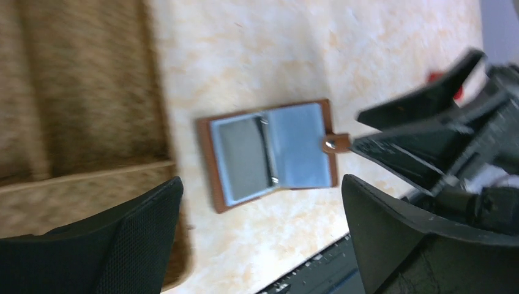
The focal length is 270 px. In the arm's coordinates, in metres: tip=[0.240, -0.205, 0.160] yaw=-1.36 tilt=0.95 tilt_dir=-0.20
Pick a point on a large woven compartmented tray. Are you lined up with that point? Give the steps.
Large woven compartmented tray: pixel (87, 154)
Where the gripper would land, going straight down: (195, 162)
Gap right in the picture ≈ -0.096 m
Gap up in the picture ≈ 0.010 m
Picture right, in the arm's axes = (cos(yaw), sin(yaw)) = (cos(-1.36), sin(-1.36)) = (0.209, -0.978)
Picture up, in the arm's axes = (-sin(yaw), cos(yaw)) = (0.978, 0.209)
Move = gap right × picture right + gap up × picture up = -0.096 × (0.209, -0.978) + 0.010 × (0.978, 0.209) = (-0.010, 0.096) m
Target = tip + move = (0.240, -0.205) + (-0.010, 0.096) = (0.230, -0.109) m
Distance to move = √((-0.010)² + 0.096²) = 0.097 m
Lined up (within 0.02 m)? 0.097 ≥ 0.02, so no
